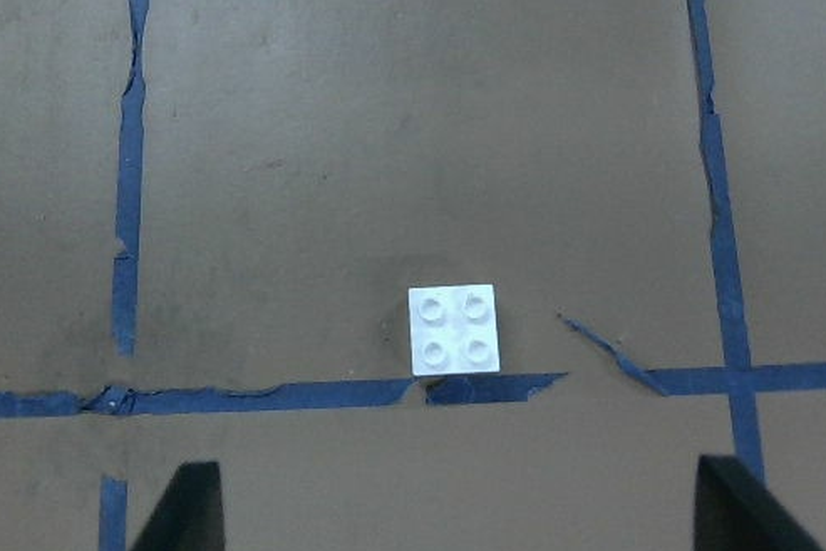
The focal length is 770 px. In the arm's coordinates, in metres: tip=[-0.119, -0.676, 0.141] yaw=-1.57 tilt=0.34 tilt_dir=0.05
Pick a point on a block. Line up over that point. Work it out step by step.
Block: at (451, 319)
Where the gripper would land: (440, 443)
Offset right in the picture ≈ 0.005 m
Offset up in the picture ≈ 0.044 m
Picture right, in the arm's axes = (cos(yaw), sin(yaw)) = (cos(-1.57), sin(-1.57)) = (0.001, -1.000)
Picture up, in the arm's axes = (-sin(yaw), cos(yaw)) = (1.000, 0.001)
Move = offset right × picture right + offset up × picture up = 0.005 × (0.001, -1.000) + 0.044 × (1.000, 0.001) = (0.044, -0.005) m
New position = tip + move = (-0.119, -0.676) + (0.044, -0.005) = (-0.075, -0.681) m
Distance to move = √(0.044² + (-0.005)²) = 0.044 m
Lined up to begin with (within 0.02 m)? 0.044 ≥ 0.02, so no
